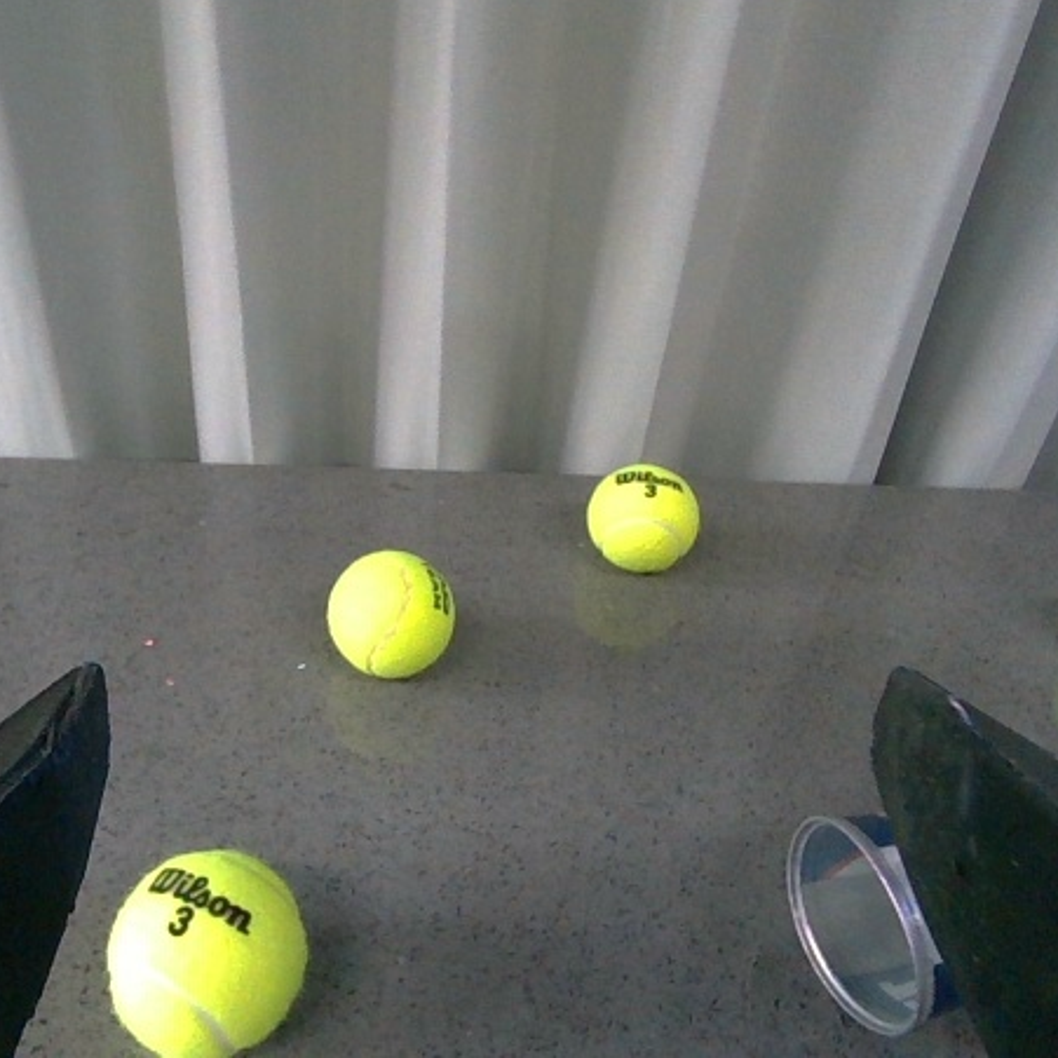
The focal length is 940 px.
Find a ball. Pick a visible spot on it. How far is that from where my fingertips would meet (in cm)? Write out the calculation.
Where the fingertips would meet: pixel (480, 706), depth ≈ 10.2 cm
Ball: pixel (207, 951), depth ≈ 30.6 cm
Ahead = object depth - fingertip depth = 30.6 - 10.2 = 20.4 cm
Right of the fingertips ≈ -7.1 cm
Down from the fingertips ≈ 12.4 cm
Total distance = sqrt(ahead^2 + right^2 + down^2) = sqrt(20.4^2 + (-7.1)^2 + 12.4^2) = 24.9 cm
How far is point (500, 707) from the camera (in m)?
0.494
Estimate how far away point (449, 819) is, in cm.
42.8
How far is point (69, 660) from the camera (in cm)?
50.7
